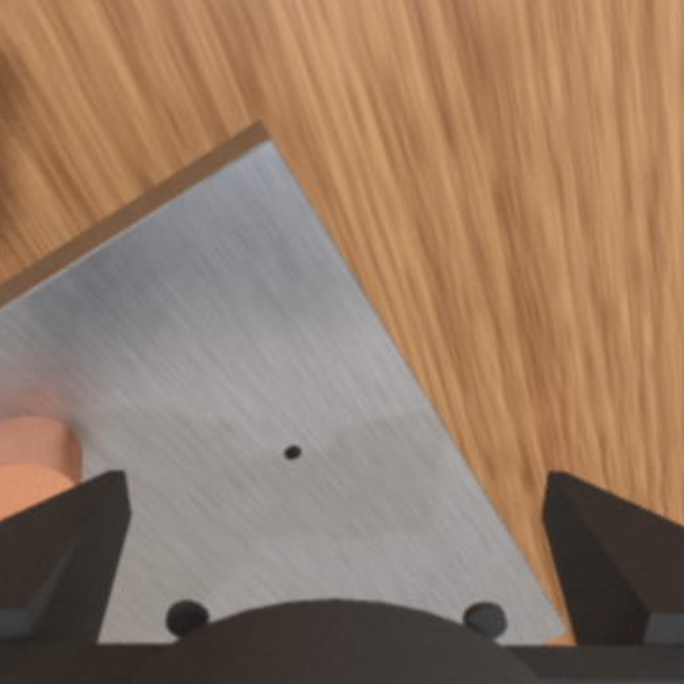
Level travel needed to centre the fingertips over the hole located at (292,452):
2 centimeters
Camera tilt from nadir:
36°
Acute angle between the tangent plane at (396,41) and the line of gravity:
90°
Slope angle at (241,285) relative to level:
0°
